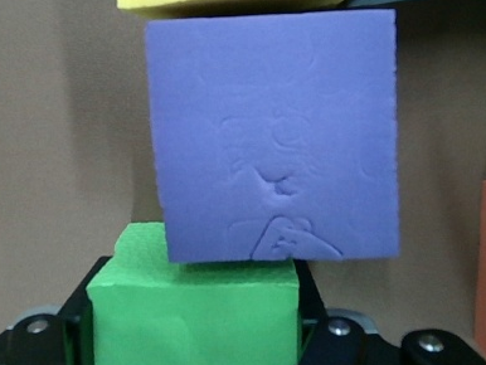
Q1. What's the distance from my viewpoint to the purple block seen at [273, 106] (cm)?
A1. Roughly 11.7cm.

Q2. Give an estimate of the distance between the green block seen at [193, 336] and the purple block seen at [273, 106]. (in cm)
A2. Roughly 6.3cm.

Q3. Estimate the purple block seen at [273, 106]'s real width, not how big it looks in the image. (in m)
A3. Roughly 0.058m.

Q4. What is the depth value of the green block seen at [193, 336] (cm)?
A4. Roughly 12.5cm.

